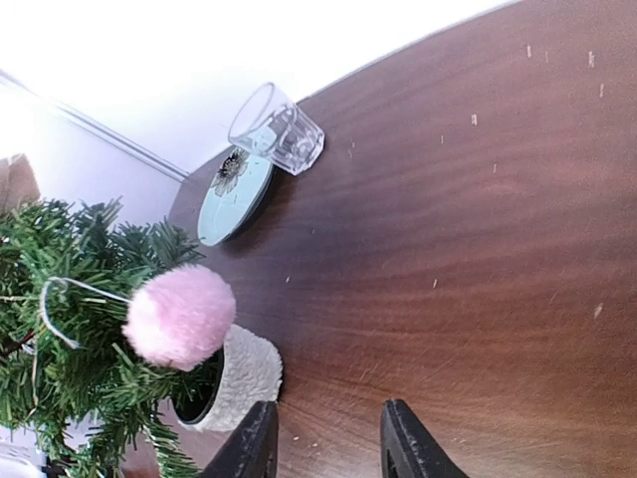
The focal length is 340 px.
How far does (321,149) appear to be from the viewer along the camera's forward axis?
1.263 feet

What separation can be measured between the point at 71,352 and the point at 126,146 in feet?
2.669

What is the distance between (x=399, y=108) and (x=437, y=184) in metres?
0.115

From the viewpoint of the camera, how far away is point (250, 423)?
0.076 m

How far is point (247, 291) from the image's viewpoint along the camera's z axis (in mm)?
376

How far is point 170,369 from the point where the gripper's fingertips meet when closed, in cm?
9.2

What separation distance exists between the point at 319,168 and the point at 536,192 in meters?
0.240

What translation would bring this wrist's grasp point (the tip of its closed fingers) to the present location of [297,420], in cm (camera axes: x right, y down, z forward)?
(-2.3, 9.3, 15.2)

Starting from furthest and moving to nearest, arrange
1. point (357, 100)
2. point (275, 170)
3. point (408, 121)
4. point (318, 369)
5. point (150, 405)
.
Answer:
point (275, 170) > point (357, 100) > point (408, 121) > point (318, 369) > point (150, 405)

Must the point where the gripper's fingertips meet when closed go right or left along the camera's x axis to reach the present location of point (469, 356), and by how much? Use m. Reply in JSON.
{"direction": "right", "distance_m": 0.083}

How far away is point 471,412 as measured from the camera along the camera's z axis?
0.158 m

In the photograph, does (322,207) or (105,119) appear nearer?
(322,207)

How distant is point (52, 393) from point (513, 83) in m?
0.385

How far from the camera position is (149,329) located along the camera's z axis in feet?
0.453

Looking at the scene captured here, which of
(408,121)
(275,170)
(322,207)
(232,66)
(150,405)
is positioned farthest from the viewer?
(232,66)

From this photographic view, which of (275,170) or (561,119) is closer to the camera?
(561,119)

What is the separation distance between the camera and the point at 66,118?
66.9 centimetres

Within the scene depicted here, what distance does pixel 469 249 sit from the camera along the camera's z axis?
0.204 metres

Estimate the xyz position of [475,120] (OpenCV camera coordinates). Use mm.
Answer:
(121, -92, 240)

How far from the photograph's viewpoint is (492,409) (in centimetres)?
15.1

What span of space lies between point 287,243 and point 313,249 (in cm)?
4.6

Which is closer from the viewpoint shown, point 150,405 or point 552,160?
point 552,160

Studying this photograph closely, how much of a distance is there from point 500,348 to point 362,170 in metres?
0.206

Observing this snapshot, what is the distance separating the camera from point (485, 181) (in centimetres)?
21.4

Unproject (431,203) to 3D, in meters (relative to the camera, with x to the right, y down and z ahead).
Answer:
(0.080, -0.025, 0.242)

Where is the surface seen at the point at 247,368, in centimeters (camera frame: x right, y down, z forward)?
(-5.9, 10.3, 24.6)

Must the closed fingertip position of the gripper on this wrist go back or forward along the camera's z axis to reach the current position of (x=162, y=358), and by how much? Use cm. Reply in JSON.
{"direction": "forward", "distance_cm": 4.6}
